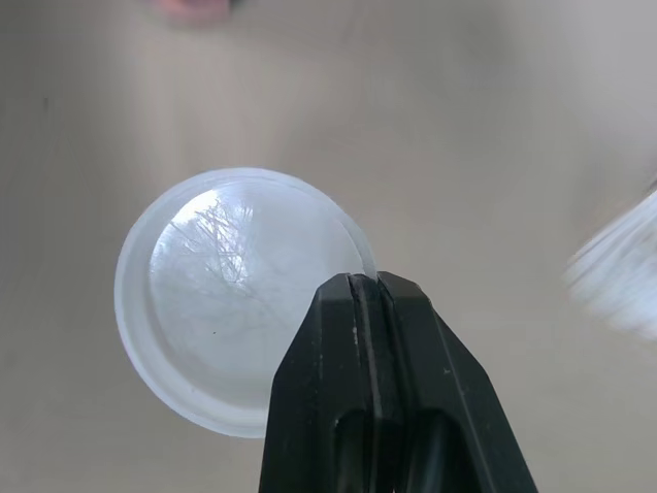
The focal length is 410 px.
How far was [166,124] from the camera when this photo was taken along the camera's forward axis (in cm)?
18.3

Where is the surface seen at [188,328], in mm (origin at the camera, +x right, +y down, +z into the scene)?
(-38, 22, 108)

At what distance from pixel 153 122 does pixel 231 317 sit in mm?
118

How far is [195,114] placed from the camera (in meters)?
0.18

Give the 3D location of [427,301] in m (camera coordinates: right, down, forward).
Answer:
(0.018, 0.010, 0.074)

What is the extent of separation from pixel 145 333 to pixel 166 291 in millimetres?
12

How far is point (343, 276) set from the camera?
8.8 cm

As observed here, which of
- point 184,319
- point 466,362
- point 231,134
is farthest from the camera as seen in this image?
point 231,134

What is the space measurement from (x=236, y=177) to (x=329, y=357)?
64 millimetres

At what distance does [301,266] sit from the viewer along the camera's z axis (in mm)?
111

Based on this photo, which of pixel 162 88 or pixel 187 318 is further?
pixel 162 88

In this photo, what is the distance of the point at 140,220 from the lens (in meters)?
0.11

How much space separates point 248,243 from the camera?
0.362 ft

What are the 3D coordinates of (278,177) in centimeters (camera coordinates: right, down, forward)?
(-1.3, -1.9, 11.0)

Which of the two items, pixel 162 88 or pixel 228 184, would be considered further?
pixel 162 88

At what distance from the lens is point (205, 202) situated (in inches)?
4.30

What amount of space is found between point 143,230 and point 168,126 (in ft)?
0.31

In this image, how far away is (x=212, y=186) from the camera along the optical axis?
10.9 centimetres

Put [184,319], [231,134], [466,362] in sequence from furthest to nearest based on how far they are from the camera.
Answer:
[231,134]
[184,319]
[466,362]

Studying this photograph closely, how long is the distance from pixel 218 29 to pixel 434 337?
18.9cm

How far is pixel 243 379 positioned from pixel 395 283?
0.173 feet

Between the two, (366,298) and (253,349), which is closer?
(366,298)

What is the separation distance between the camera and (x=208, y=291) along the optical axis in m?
0.11
